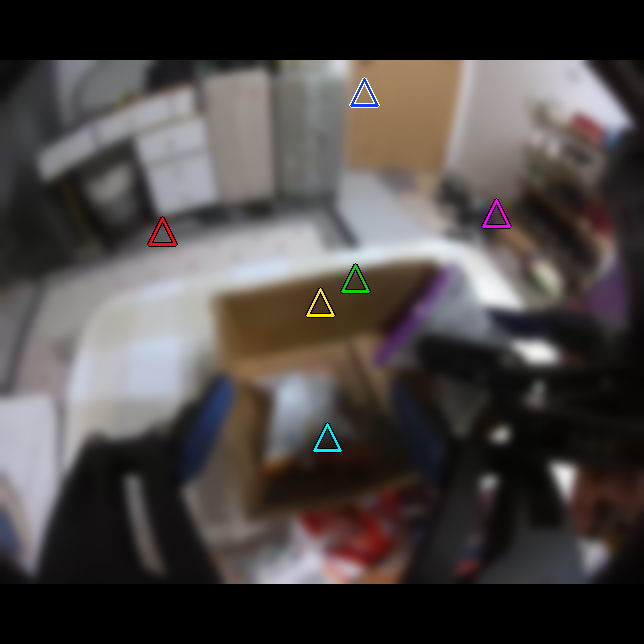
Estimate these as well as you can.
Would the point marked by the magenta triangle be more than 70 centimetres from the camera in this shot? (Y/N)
Y

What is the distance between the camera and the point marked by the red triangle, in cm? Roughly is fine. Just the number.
112

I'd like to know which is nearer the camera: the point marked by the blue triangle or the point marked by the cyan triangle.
point marked by the cyan triangle

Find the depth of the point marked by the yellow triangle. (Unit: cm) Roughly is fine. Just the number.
22

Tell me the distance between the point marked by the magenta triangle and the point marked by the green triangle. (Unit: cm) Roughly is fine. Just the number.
169

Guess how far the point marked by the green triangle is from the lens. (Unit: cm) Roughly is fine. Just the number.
21

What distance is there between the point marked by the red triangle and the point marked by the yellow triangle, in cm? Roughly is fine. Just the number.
132

